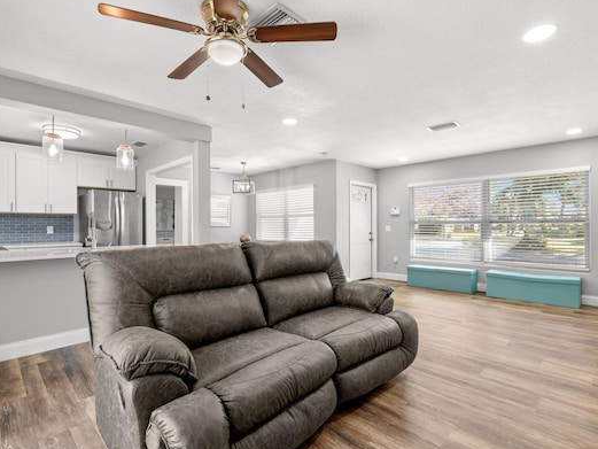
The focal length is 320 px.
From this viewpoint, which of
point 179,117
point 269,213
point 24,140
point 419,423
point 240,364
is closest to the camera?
point 240,364

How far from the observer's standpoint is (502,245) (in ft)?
18.7

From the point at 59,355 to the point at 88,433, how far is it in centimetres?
150

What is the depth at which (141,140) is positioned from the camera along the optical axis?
4746 millimetres

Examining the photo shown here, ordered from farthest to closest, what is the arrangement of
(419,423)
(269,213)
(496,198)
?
(269,213), (496,198), (419,423)

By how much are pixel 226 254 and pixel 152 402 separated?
43.4 inches

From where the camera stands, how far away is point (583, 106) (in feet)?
11.9

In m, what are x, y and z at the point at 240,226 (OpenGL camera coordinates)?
(-1.52, -0.07, -8.11)

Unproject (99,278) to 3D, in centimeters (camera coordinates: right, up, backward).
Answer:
(-112, -30, -172)

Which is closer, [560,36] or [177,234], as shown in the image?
[560,36]

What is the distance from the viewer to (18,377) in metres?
2.43

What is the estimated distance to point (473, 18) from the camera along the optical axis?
2093 mm

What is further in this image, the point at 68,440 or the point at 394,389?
the point at 394,389

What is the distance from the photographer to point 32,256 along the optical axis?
2.86m

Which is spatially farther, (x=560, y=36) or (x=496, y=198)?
(x=496, y=198)

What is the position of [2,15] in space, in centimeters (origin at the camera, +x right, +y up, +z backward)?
(-186, 131, -193)

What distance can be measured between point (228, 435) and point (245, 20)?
208cm

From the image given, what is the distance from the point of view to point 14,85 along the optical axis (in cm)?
271

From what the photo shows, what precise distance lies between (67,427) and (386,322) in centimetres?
216

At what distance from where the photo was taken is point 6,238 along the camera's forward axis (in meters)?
4.72

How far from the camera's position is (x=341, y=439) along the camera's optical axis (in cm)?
179

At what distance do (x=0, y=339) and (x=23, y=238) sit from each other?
2827mm

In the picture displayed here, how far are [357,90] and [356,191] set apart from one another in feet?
12.6
